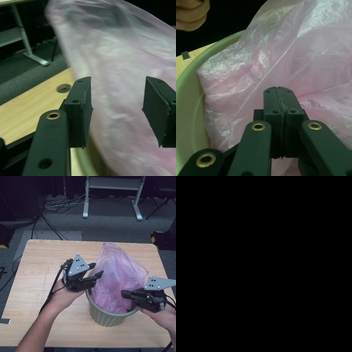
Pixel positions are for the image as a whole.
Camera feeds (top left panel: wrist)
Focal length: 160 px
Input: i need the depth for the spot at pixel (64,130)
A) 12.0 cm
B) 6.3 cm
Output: B)
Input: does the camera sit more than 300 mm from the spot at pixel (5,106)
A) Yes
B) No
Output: A)
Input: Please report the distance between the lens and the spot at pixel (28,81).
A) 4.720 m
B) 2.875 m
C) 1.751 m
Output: C)
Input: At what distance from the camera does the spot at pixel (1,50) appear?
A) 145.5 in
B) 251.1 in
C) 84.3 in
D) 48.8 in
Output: C)
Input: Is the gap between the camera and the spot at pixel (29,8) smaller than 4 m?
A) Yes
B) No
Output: A)
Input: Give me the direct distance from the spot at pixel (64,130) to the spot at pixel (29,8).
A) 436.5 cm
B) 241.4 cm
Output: B)
